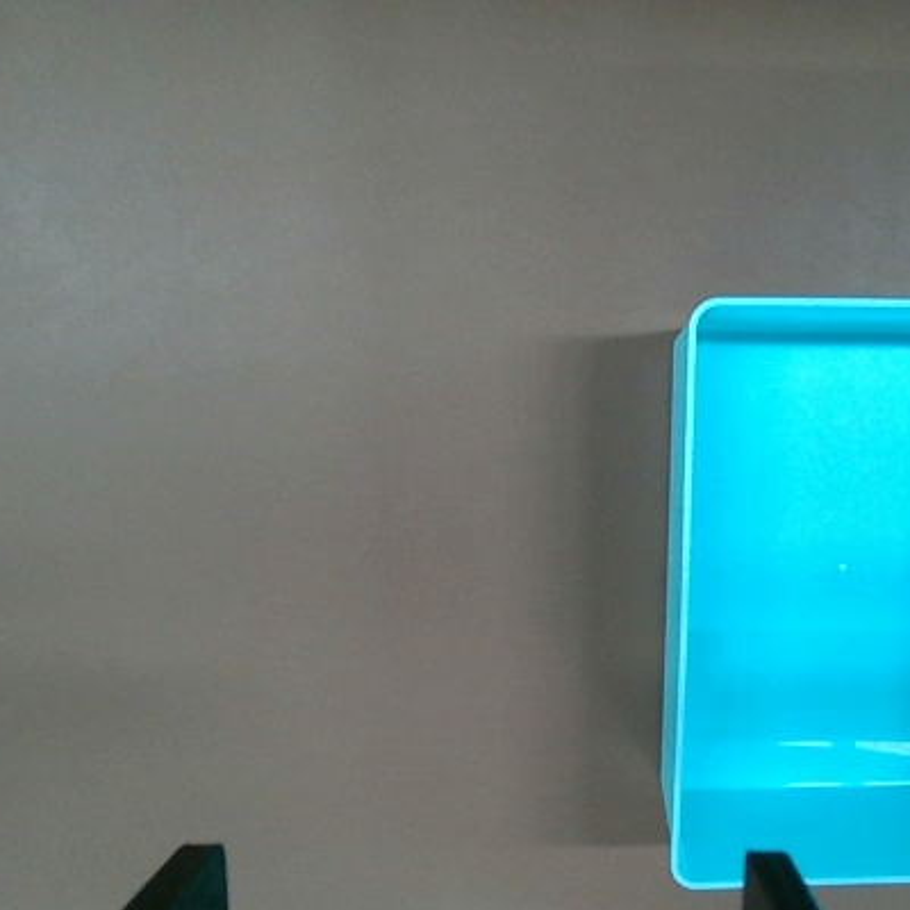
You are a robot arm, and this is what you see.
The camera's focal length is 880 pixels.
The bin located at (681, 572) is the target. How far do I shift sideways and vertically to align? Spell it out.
Eighty-two millimetres to the right / thirteen millimetres up.
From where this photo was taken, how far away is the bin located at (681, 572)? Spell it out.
Four hundred sixty-four millimetres.
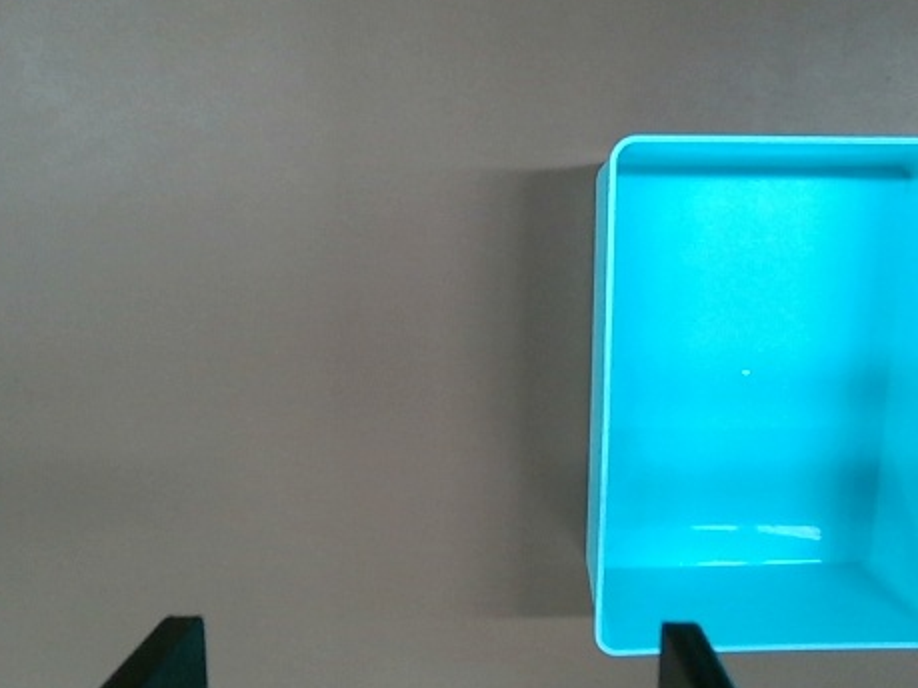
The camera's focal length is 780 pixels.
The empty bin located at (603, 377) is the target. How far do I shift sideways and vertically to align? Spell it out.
Eighty millimetres to the right / thirteen millimetres up.
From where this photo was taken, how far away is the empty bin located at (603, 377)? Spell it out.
Four hundred sixty-one millimetres.
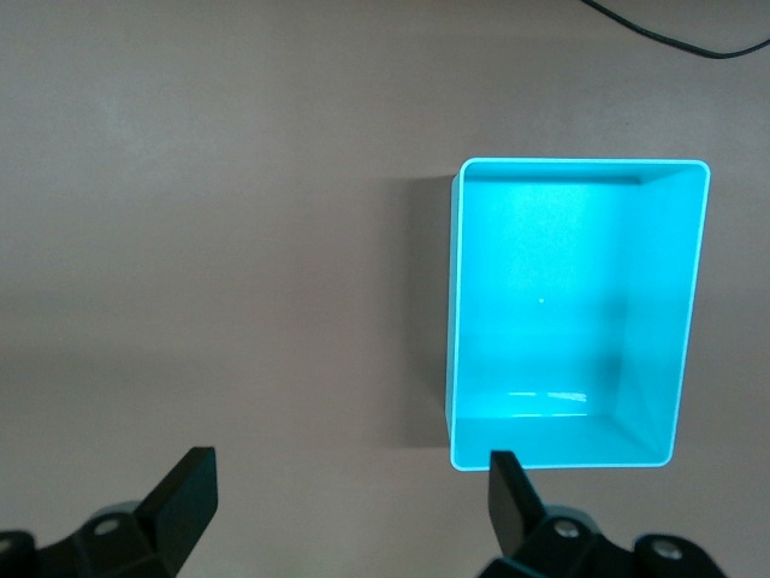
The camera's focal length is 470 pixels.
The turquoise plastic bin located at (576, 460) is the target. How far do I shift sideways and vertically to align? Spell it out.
Two hundred seventeen millimetres to the right / one hundred sixty-one millimetres down.
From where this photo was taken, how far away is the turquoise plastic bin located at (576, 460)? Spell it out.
Four hundred ninety-eight millimetres.
